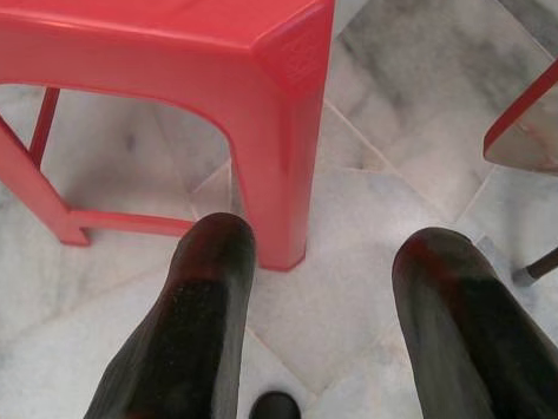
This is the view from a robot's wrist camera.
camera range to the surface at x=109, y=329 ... 63.4 cm
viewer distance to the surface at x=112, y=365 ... 6.6 cm
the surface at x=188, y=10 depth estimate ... 23.7 cm
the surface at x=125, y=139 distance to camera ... 70.2 cm
